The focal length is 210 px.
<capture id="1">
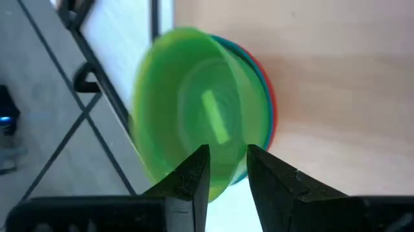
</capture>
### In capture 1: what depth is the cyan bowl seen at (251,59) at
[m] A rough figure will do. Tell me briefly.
It's 0.14 m away.

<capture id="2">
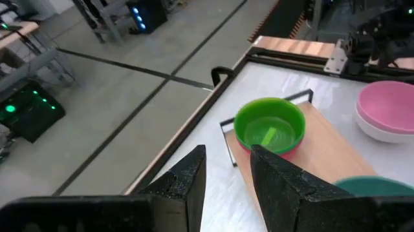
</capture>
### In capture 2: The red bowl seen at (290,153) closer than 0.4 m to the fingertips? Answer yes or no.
Yes

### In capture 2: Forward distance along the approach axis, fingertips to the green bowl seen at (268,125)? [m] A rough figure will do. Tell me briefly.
0.28 m in the pointing direction.

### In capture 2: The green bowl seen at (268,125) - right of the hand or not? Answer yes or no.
Yes

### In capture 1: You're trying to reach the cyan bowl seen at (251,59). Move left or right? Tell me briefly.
Hmm, right.

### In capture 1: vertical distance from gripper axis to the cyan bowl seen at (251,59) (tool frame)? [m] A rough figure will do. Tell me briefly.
Roughly 0.04 m up.

